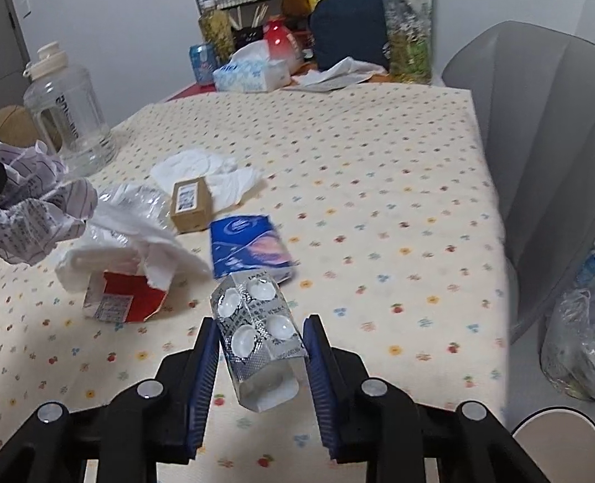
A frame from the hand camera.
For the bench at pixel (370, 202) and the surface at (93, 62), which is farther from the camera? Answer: surface at (93, 62)
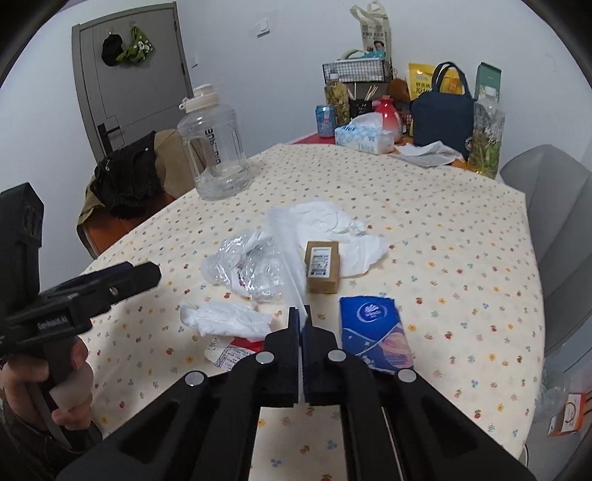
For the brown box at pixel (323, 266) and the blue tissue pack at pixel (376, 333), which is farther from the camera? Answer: brown box
